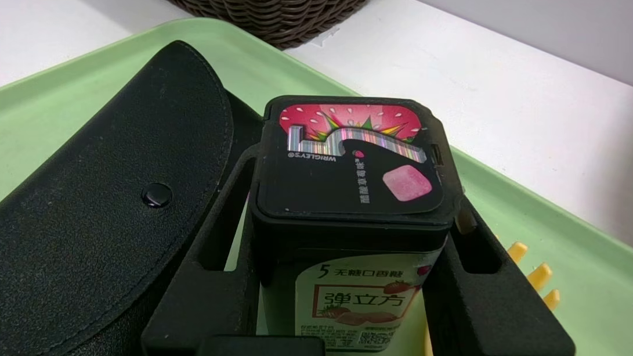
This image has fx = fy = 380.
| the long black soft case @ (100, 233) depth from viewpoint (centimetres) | 11.4 |
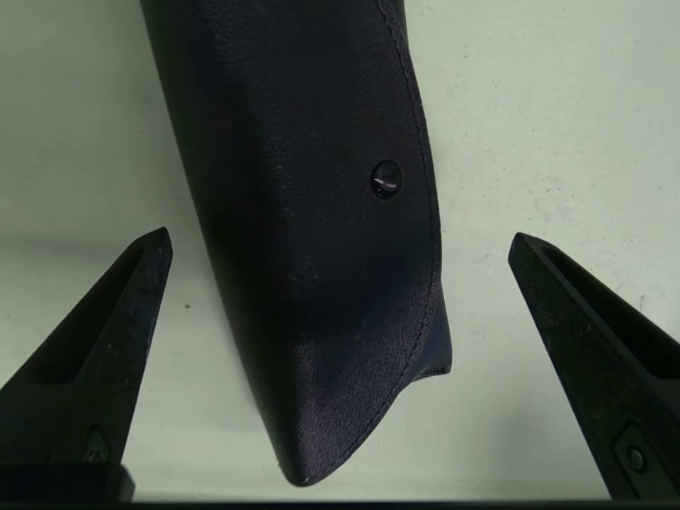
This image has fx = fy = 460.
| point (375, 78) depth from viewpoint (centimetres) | 11.5 |
